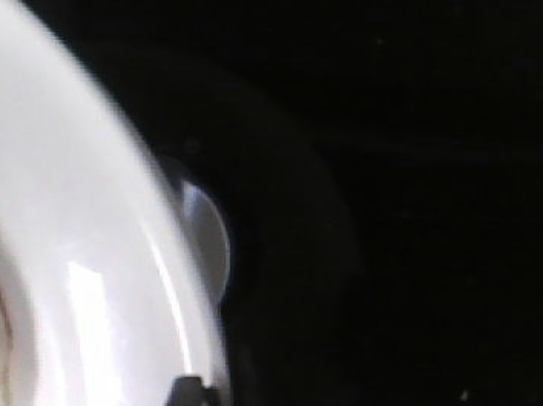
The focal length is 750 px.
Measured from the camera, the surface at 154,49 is 7in away.
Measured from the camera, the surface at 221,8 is 7in away.
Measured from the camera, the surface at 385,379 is 7in away.
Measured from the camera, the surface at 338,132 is 7in away.
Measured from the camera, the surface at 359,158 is 7in away.
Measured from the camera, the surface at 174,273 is 4in away.
